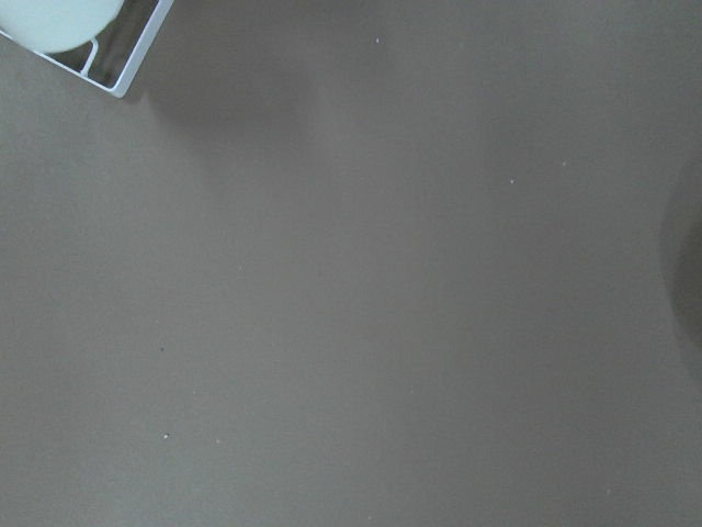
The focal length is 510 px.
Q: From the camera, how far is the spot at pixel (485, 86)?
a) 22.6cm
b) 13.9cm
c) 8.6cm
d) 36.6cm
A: d
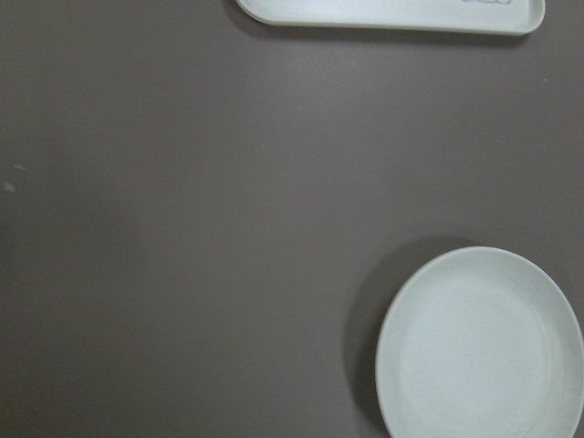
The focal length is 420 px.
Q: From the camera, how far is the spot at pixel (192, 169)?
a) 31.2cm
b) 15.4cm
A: a
